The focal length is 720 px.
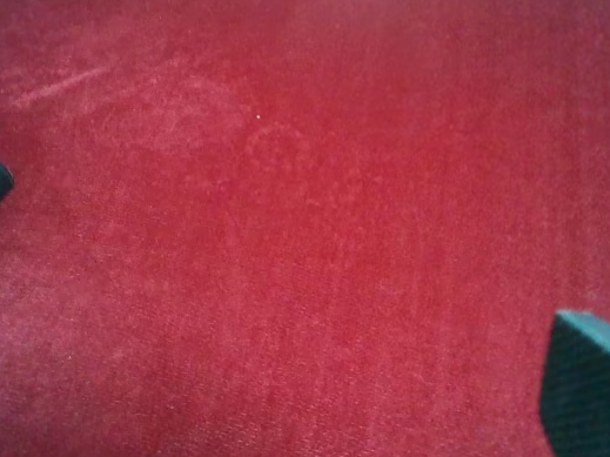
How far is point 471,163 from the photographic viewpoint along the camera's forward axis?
1.541 feet

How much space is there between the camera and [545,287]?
41.9 centimetres

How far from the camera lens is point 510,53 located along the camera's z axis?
52.3cm

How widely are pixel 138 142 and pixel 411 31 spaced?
0.22 m

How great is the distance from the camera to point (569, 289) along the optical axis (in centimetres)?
41.8

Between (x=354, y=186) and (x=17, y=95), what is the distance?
25.6 centimetres

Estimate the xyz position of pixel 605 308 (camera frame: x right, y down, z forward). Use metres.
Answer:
(0.168, 0.045, 0.411)

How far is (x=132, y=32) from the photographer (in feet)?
1.81

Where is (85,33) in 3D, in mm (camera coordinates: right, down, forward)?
(-169, -150, 555)

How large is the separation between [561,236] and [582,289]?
0.119ft

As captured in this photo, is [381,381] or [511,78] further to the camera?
[511,78]

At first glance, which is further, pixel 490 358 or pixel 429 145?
pixel 429 145

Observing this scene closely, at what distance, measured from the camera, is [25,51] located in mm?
546

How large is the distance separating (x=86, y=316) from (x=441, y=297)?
206 millimetres

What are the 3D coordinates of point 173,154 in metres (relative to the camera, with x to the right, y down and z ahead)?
(-0.089, -0.050, 0.485)

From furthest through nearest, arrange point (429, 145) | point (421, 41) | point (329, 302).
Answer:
1. point (421, 41)
2. point (429, 145)
3. point (329, 302)

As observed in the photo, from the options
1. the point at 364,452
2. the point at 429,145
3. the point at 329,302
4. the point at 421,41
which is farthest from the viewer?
the point at 421,41

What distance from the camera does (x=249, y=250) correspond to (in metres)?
0.44

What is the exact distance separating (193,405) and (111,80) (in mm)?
259

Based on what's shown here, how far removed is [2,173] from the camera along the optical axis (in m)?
0.46

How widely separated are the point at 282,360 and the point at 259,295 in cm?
4.3

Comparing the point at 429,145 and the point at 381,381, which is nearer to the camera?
the point at 381,381

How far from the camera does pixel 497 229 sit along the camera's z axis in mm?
442
